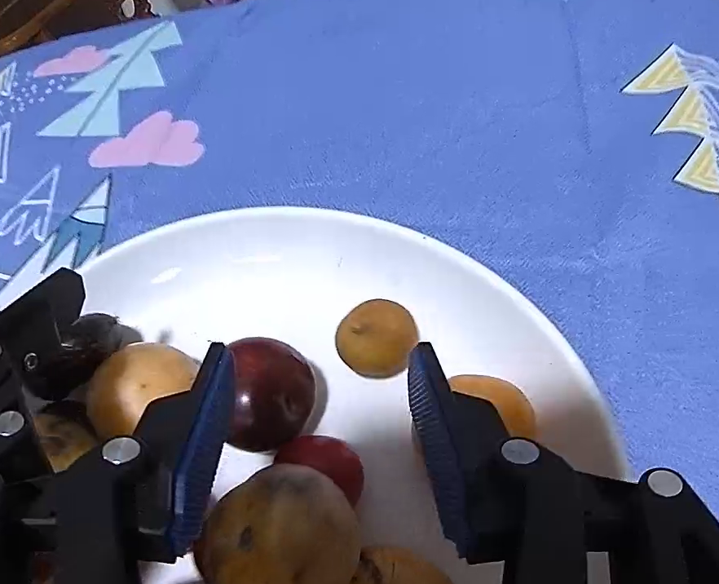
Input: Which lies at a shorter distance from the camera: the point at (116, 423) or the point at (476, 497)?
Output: point at (476, 497)
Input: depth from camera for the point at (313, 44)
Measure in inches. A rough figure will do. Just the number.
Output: 12
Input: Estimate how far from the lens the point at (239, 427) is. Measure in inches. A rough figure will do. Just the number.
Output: 6
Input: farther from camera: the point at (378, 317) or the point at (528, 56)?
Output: point at (528, 56)
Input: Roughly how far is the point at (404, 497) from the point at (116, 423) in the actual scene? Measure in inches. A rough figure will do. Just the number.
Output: 4
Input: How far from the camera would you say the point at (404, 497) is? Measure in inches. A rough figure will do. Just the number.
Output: 7
